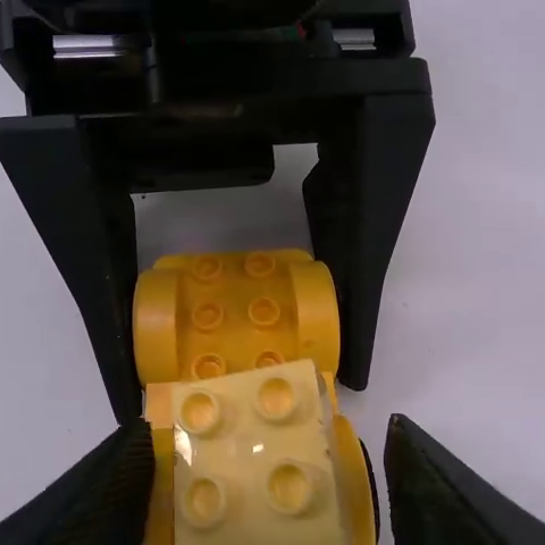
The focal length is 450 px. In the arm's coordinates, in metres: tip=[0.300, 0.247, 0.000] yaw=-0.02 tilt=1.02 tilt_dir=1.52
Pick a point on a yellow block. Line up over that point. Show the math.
Yellow block: pixel (214, 315)
Spot straight below the gripper: (268, 441)
Offset right in the image ≈ -0.014 m
Offset up in the image ≈ 0.037 m
Image right, in the arm's axes = (cos(yaw), sin(yaw)) = (cos(-0.02), sin(-0.02)) = (1.000, -0.020)
Image up, in the arm's axes = (-sin(yaw), cos(yaw)) = (0.020, 1.000)
Move = offset right · image right + offset up · image up = -0.014 · (1.000, -0.020) + 0.037 · (0.020, 1.000) = (-0.013, 0.037) m
Goal = tip + move = (0.300, 0.247) + (-0.013, 0.037) = (0.287, 0.284) m
Distance to move = √((-0.013)² + 0.037²) = 0.039 m
Lined up already (within 0.02 m)? 0.039 ≥ 0.02, so no
